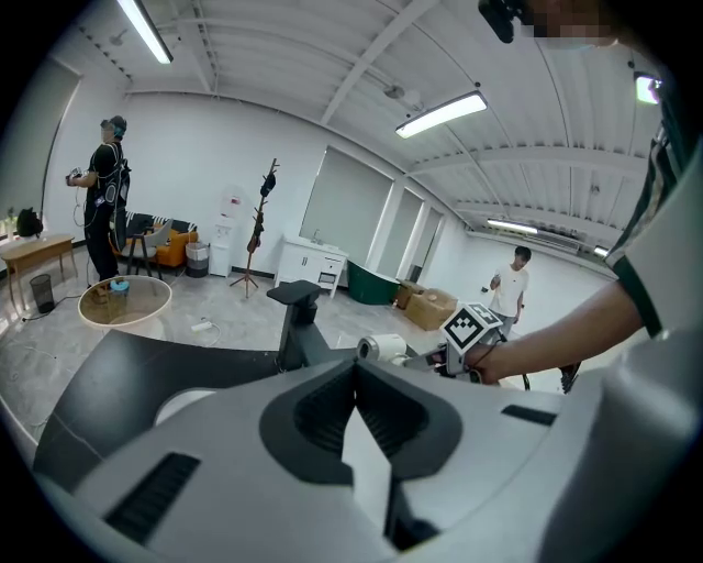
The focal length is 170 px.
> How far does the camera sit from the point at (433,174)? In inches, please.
Around 108.3 in
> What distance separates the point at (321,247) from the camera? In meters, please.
Around 2.365 m
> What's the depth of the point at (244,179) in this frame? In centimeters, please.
Around 194.6 cm
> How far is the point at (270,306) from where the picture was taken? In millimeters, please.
Around 1863 mm
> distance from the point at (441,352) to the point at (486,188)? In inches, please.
Around 143.2 in
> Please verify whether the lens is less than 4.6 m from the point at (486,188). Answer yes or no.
Yes
